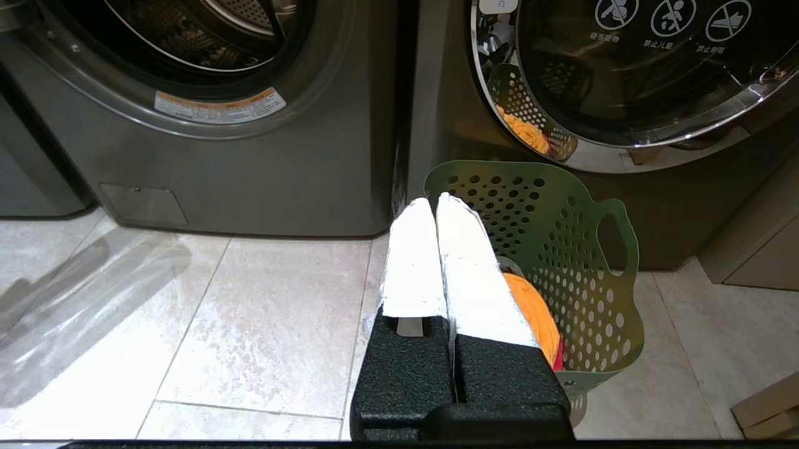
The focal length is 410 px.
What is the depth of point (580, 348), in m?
0.647
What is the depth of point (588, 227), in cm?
65.8
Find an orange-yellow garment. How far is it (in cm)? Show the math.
Pixel: (531, 303)
Endpoints: (517, 275), (557, 352)
Span in pixels = √((557 - 517)² + (352 - 275)²) = 87 px
Actual span ≈ 14.9 cm
Depth = focal length × actual span / span in pixels = 410 × 14.9 / 87 = 70.2 cm
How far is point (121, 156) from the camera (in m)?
0.791
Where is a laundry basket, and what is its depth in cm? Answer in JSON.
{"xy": [537, 207], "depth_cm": 77.1}
